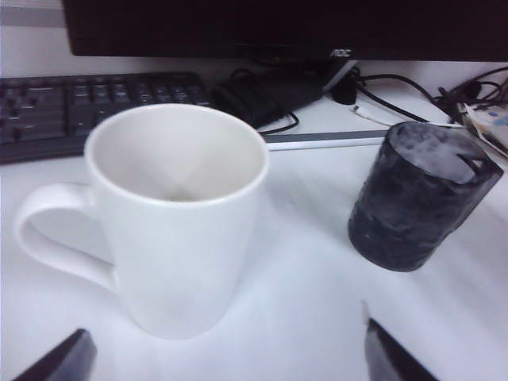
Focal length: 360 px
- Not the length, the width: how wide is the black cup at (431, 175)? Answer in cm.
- Something like 7.2 cm.
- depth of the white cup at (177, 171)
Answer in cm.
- I'd say 20.1 cm.
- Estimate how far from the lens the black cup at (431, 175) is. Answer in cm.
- Depth: 22.7 cm.
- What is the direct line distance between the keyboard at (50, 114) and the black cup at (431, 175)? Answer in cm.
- Estimated: 33.2 cm.
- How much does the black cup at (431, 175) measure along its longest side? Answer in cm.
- Roughly 11.9 cm at its longest.
